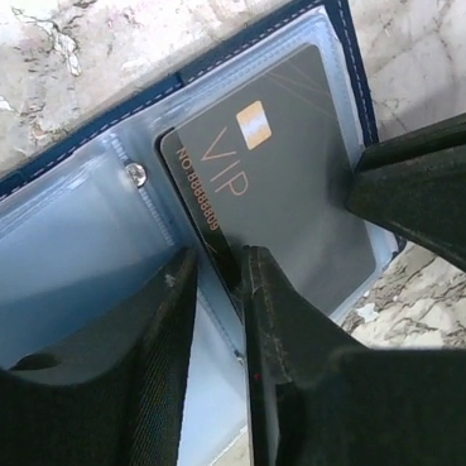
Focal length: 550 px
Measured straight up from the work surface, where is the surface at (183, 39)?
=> Its height is 0.0 cm.
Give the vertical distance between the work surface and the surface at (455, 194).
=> Its height is 4.2 cm.
